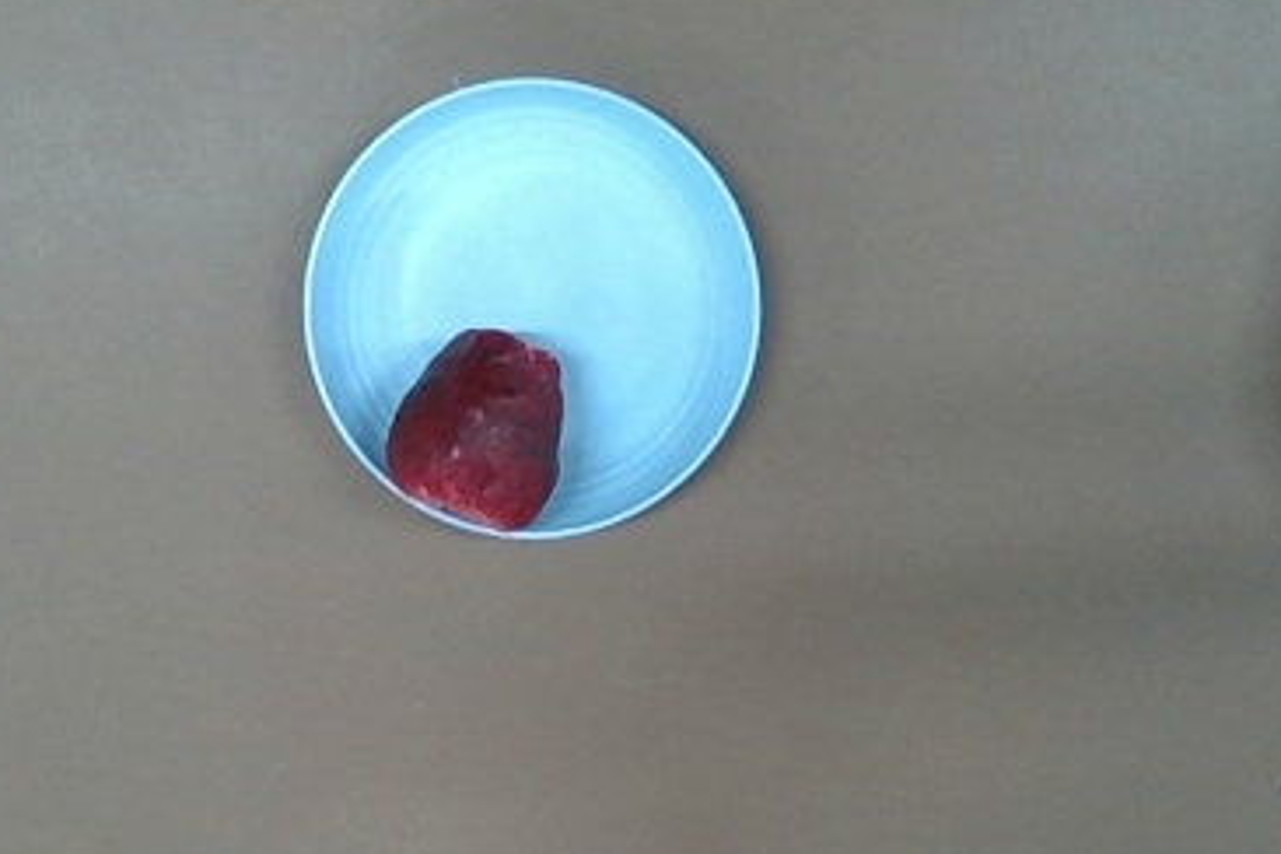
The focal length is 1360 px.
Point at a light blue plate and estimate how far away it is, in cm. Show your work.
Position in the image: (551, 211)
Opposite edges: (306, 309), (757, 309)
Span in the image = 757 - 306 = 451 px
True span ~ 19.9 cm
Distance = focal length * true span / span in the image = 1360 * 19.9 / 451 = 60.0 cm
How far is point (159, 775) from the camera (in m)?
0.667
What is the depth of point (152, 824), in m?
0.672
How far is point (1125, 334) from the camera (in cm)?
60.4
